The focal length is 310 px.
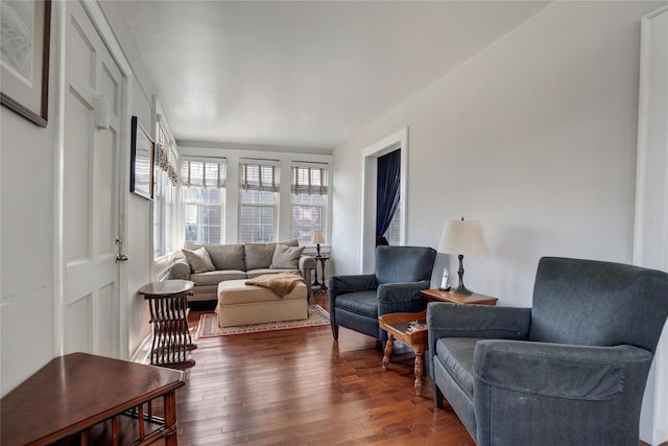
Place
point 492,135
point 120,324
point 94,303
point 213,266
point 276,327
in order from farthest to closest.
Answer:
1. point 213,266
2. point 276,327
3. point 492,135
4. point 120,324
5. point 94,303

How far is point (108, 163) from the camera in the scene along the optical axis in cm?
195

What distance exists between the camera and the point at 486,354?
1316 mm

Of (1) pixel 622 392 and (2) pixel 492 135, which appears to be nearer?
(1) pixel 622 392

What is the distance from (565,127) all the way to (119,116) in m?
2.96

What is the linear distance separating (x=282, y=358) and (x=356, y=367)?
25.9 inches

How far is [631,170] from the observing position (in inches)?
65.7

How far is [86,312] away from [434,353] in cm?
200

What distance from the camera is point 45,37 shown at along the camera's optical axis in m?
1.08

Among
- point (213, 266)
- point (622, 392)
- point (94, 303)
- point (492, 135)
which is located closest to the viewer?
point (622, 392)

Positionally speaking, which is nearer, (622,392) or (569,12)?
(622,392)

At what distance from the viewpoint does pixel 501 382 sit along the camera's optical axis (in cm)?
132

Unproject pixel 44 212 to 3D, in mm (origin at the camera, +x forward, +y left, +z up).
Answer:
(1122, 1052, 38)

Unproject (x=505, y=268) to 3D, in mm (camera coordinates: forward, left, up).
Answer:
(2428, -1349, -361)

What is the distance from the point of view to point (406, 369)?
256cm

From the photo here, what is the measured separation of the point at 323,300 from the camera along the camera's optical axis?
4.92m

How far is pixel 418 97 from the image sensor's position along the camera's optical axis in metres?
3.50

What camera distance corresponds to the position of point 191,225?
223 inches

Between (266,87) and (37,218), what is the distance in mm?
2685

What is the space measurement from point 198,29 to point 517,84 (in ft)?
8.01

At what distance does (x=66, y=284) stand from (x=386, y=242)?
4271 millimetres

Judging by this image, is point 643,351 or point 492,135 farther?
point 492,135

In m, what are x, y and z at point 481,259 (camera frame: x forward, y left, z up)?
(2.67, -1.28, -0.32)
